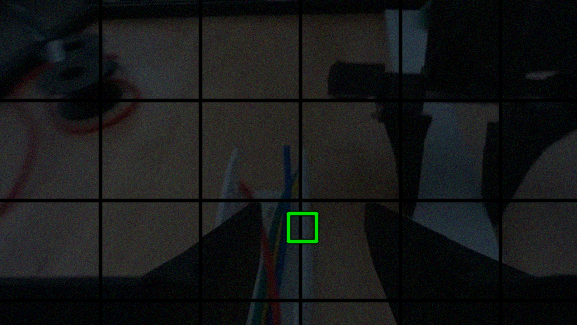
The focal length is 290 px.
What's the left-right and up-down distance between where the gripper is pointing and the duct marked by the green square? 0.003 meters left, then 0.052 meters down
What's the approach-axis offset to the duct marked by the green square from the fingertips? 0.076 meters
